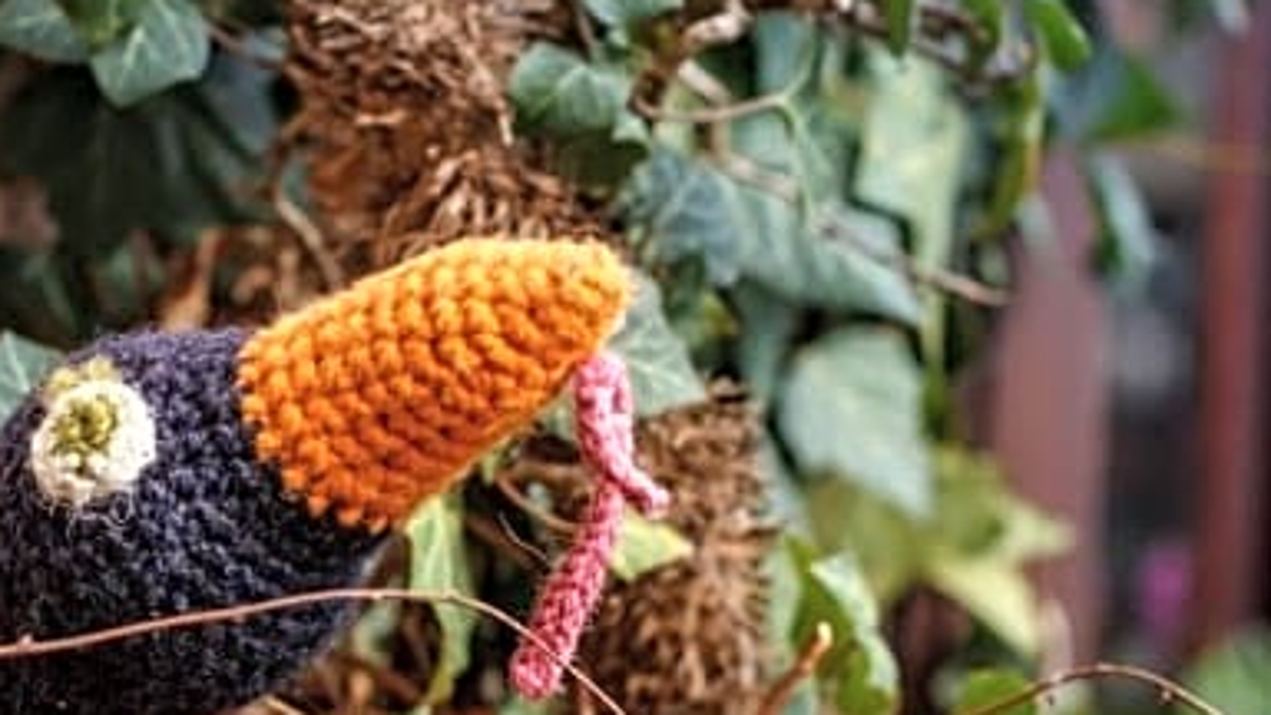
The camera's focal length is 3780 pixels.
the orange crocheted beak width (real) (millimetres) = 36
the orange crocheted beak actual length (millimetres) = 68
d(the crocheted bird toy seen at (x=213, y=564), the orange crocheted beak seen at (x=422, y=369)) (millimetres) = 50
